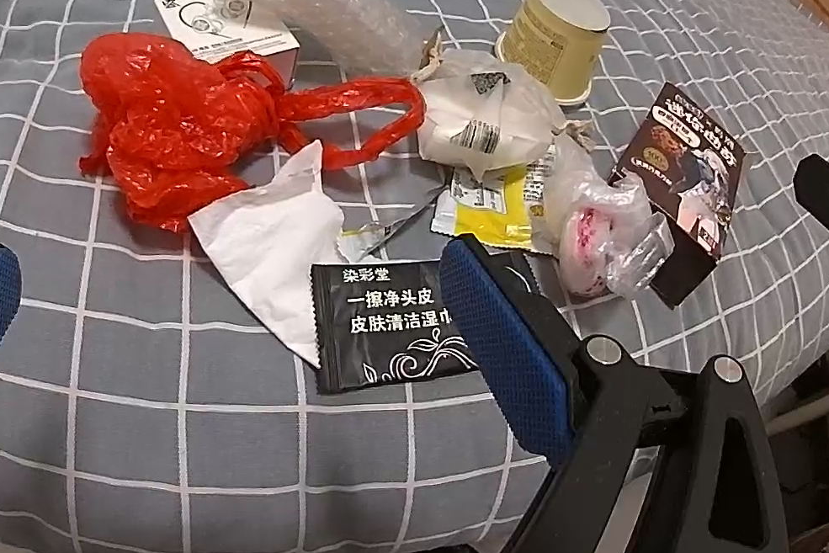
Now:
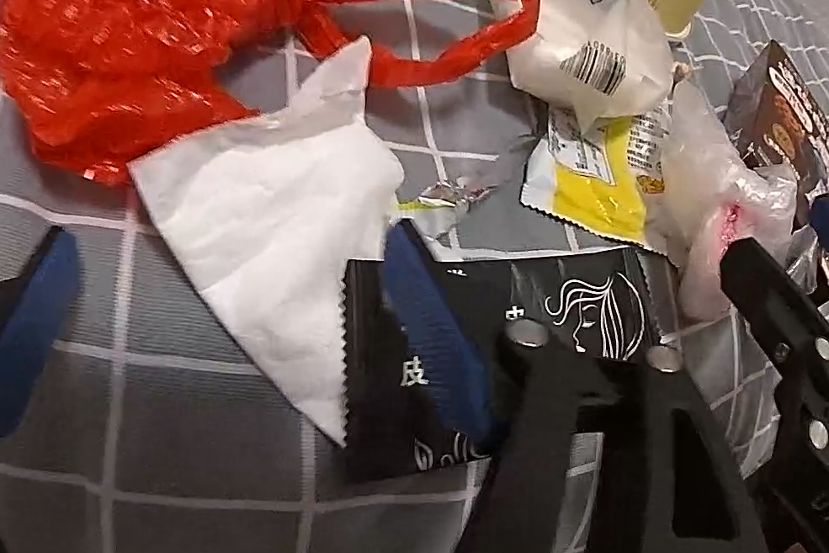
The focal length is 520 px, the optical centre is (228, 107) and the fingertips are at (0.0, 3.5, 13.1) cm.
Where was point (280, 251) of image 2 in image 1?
[272, 261]
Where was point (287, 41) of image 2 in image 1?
[273, 146]
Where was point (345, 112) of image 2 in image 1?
[305, 183]
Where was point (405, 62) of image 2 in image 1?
[344, 152]
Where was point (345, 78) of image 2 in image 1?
[304, 164]
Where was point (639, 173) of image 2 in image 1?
[531, 204]
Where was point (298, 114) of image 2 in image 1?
[277, 186]
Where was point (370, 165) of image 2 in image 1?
[323, 212]
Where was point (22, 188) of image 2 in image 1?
[120, 241]
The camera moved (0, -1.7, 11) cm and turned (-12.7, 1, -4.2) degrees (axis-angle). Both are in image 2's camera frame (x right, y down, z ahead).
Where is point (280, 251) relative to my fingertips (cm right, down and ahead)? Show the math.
Same point in image 1: (272, 261)
Lens distortion: small
With the camera's turn undone = (272, 261) rotated by (12.7, -1, 4.2) degrees = (254, 144)
Disparity in y = 144 - 251 = -107 px
Pixels from centre = 144 - 107 = 37 px
Depth = (focal length × move down - pixels from centre × move ahead) / disparity = (520 × (-1.7) - 37 × 11) / (-107) = (-884 - 407) / (-107) = -1291 / (-107) = 12.1 cm
Right of the camera ≈ 1.3 cm
Down from the camera ≈ 3.5 cm
From the fingertips = (right, down, depth) - fingertips = (1.3, 3.5, 12.1) - (0.0, 3.5, 13.1) = (1.3, 0.0, -1.0) cm
Is that point where the fingertips would close? yes
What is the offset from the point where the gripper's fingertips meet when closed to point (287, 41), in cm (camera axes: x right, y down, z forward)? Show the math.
Same point in image 1: (273, 146)
Lens distortion: small
With the camera's turn undone = (273, 146) rotated by (12.7, -1, 4.2) degrees = (265, 33)
Disparity in x = 265 - 287 = -22 px
Pixels from centre = 265 - 228 = 37 px
Depth = (focal length × move right - pixels from centre × move ahead) / disparity = (520 × 0 - 37 × 11) / (-22) = (0 - 407) / (-22) = -407 / (-22) = 18.5 cm
Right of the camera = (x - centre x) × depth / focal length = (287 - 228) × 18.5 / 520 = 2.1 cm
Down from the camera = (y - centre y) × depth / focal length = (41 - 107) × 18.5 / 520 = -2.3 cm
From the fingertips = (right, down, depth) - fingertips = (2.1, -2.3, 18.5) - (0.0, 3.5, 13.1) = (2.1, -5.8, 5.4) cm
Is that point where the fingertips would close? no
